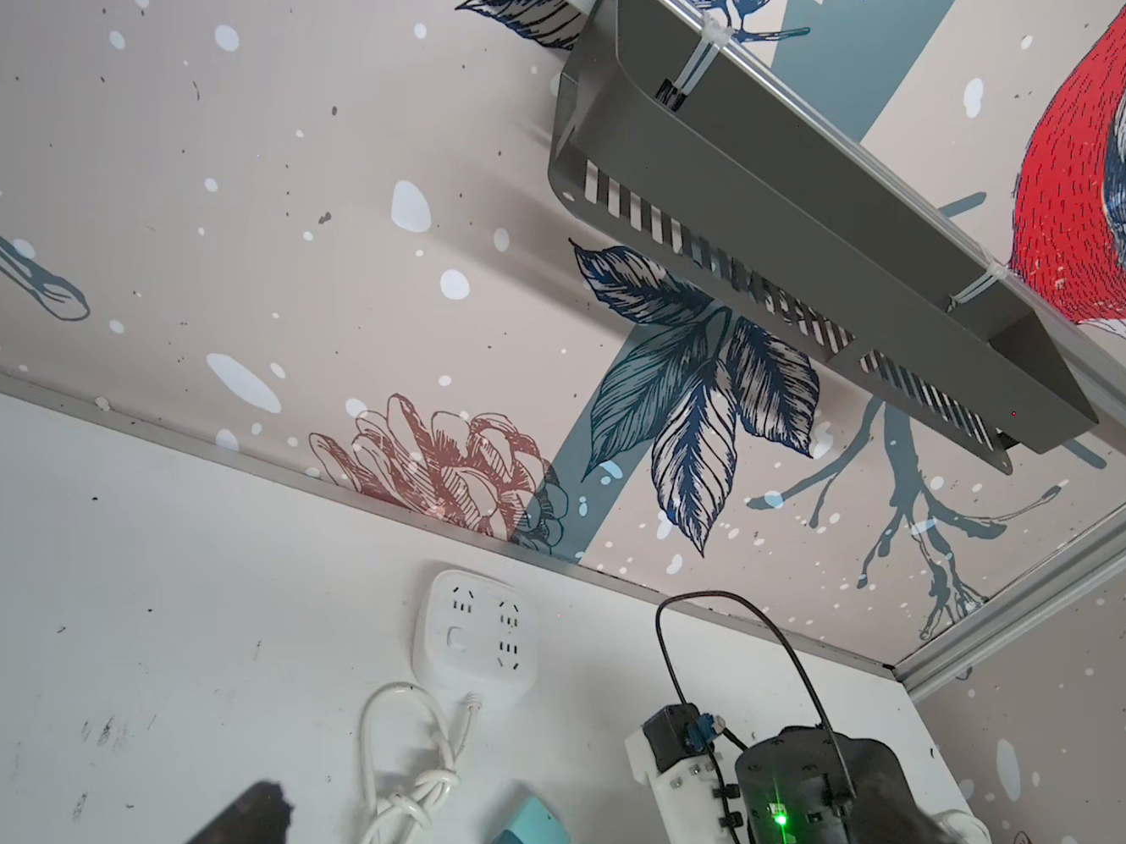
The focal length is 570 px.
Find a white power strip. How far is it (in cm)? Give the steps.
Position in the image: (476, 653)
Edge pixels: (418, 622), (538, 659)
Apparent size = sqrt((538 - 418)^2 + (659 - 622)^2) = 126 px
True size ≈ 10.1 cm
Depth = focal length * true size / apparent size = 570 * 10.1 / 126 = 45.7 cm
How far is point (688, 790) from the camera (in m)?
0.337
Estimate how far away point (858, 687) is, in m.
0.746
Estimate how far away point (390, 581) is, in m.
0.487
